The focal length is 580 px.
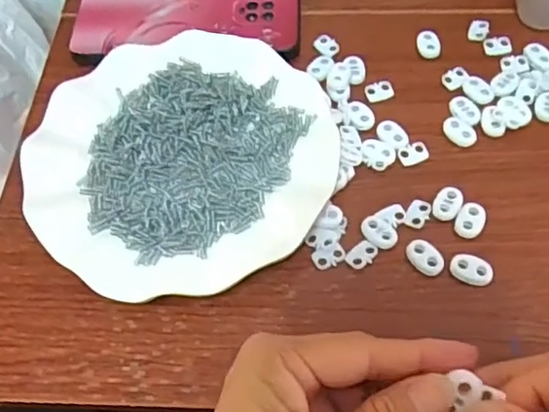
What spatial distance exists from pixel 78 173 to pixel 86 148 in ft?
0.07

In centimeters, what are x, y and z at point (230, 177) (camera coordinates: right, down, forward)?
(-2.7, -1.8, 35.3)

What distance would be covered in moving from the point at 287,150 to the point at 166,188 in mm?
78

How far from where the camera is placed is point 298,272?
1.083ft

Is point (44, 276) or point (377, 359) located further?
point (44, 276)

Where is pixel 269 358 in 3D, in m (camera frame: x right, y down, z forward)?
(-0.002, 0.057, 0.216)

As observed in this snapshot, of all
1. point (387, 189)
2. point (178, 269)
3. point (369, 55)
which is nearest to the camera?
point (178, 269)

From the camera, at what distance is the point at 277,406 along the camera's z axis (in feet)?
0.69

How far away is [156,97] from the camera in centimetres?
37.8

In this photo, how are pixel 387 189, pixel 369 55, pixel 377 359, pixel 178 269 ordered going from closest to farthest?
pixel 377 359
pixel 178 269
pixel 387 189
pixel 369 55

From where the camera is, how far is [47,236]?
1.065 ft

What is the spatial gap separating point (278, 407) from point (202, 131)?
0.669 ft

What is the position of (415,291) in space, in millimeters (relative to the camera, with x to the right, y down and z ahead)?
(79, 48, 324)

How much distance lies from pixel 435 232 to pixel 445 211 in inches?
0.56

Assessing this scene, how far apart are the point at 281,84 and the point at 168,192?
0.341 feet

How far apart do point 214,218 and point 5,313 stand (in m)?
0.13

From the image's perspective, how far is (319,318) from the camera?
0.32 metres

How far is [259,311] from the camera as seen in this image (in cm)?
32.1

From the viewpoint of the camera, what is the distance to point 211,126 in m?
0.37

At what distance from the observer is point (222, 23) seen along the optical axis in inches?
16.46

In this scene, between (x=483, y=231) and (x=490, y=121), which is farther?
(x=490, y=121)

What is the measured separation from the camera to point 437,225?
13.35 inches

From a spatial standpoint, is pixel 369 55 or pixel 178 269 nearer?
pixel 178 269
